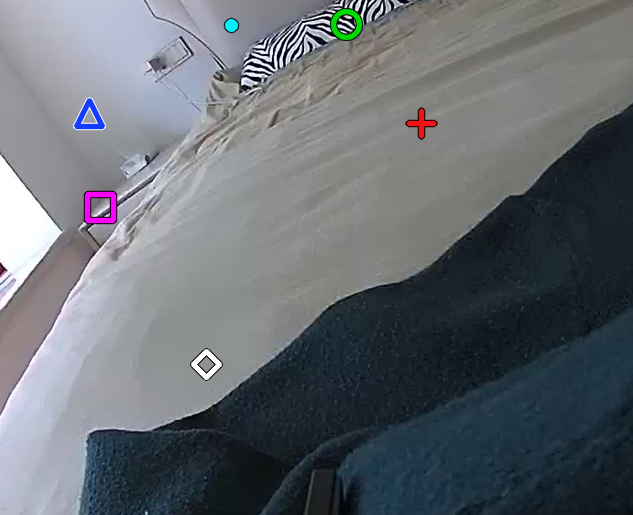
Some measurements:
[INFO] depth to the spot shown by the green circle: 1.3 meters
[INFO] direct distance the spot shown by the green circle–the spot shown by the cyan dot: 0.5 meters
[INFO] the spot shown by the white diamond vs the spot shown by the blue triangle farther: the spot shown by the blue triangle
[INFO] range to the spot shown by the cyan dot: 1.6 meters
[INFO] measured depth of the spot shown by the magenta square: 1.8 meters
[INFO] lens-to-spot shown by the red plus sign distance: 0.5 meters
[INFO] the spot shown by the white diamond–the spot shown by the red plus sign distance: 0.3 meters
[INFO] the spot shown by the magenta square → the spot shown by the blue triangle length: 0.4 meters
